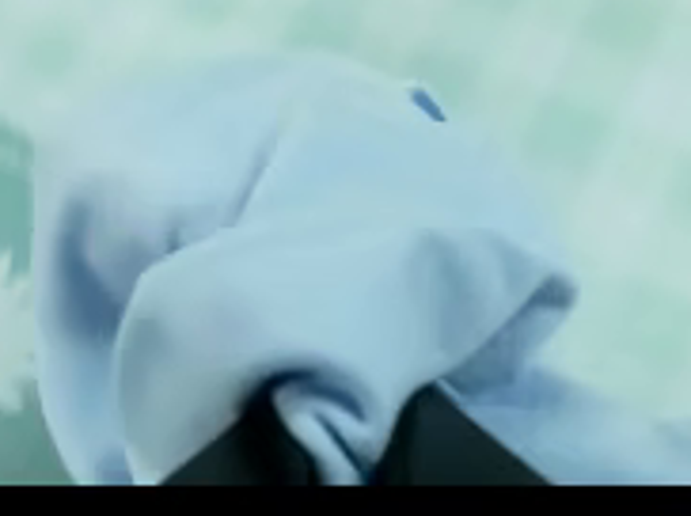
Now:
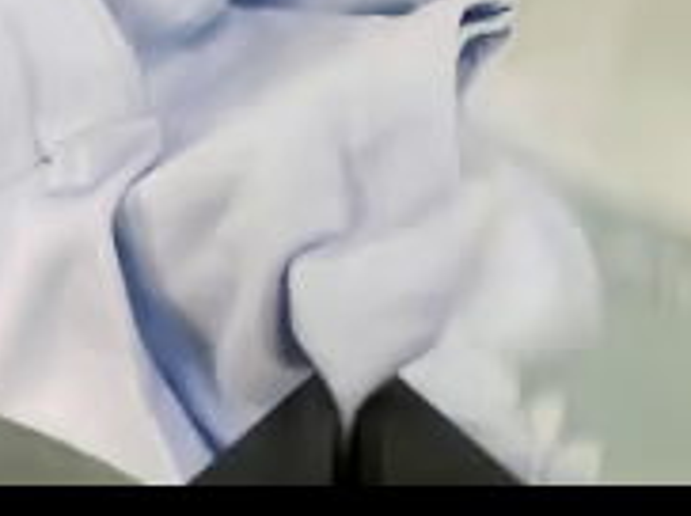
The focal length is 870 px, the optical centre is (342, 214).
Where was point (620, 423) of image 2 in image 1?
out of view
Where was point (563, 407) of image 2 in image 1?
out of view
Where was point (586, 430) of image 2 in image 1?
out of view
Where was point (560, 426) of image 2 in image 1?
out of view
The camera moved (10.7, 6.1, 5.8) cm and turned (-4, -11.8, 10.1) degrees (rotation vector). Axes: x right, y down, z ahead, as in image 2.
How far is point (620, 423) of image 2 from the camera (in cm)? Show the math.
Same point in image 1: out of view, so can't triangulate
Depth by eye ~ 32.0 cm
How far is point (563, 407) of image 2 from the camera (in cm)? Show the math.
Same point in image 1: out of view, so can't triangulate
Depth by eye ~ 32.7 cm
